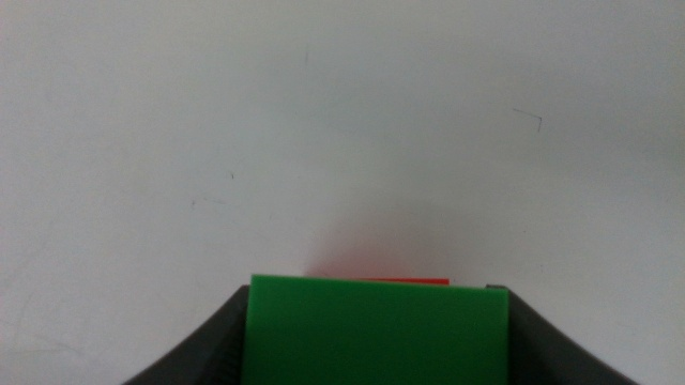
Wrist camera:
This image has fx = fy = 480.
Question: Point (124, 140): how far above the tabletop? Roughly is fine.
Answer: Its height is 0cm.

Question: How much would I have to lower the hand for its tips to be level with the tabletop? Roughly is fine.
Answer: The drop is 8cm.

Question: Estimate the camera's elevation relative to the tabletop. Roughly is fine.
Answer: The camera is at 20cm.

